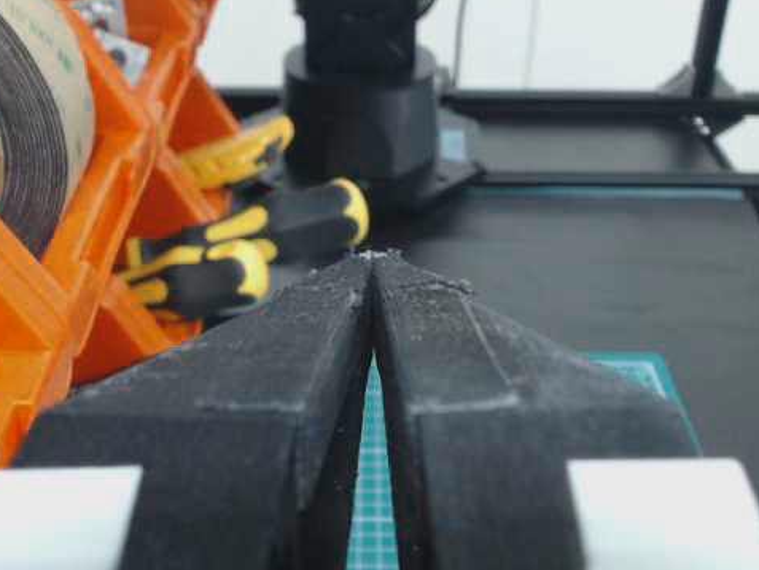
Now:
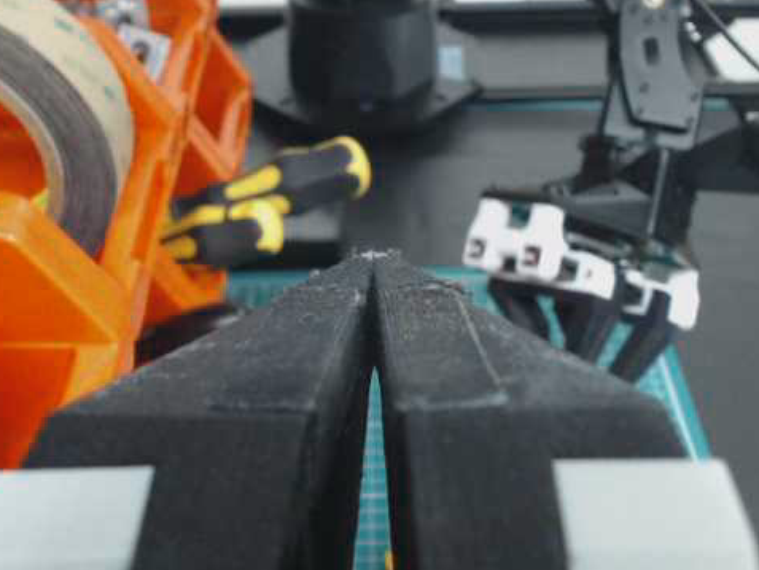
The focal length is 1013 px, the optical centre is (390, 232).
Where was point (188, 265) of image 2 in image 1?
[158, 311]
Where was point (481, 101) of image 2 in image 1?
[484, 184]
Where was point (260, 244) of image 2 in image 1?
[241, 289]
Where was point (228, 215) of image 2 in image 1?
[206, 256]
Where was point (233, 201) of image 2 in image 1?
[212, 242]
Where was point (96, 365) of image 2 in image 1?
[20, 377]
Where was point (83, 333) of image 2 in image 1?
[8, 336]
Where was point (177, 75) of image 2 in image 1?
[154, 84]
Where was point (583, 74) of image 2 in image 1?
[592, 161]
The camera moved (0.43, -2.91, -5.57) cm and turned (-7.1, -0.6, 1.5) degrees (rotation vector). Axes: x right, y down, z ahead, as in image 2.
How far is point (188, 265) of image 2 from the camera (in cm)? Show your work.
Match in image 1: (158, 311)
Lens distortion: small
With the camera's turn undone = (158, 311) rotated by (7.1, 0.6, -1.5) degrees = (170, 191)
Shift in y = 191 − 265 = -74 px
Pixels from centre = 191 − 232 = -41 px
Depth = (focal length × move down − pixels from centre × move ahead) / shift = (1013 × (-2.91) − (-41) × (-5.57)) / (-74) = (-2947.83 − 228.37) / (-74) = -3176.2 / (-74) = 42.9 cm
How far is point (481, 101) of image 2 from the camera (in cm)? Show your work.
Match in image 1: (484, 184)
Lens distortion: small
With the camera's turn undone = (484, 184) rotated by (7.1, 0.6, -1.5) degrees = (493, 54)
Shift in y = 54 − 101 = -47 px
Pixels from centre = 54 − 232 = -178 px
Depth = (focal length × move down − pixels from centre × move ahead) / shift = (1013 × (-2.91) − (-178) × (-5.57)) / (-47) = (-2947.83 − 991.46) / (-47) = -3939.29 / (-47) = 83.8 cm
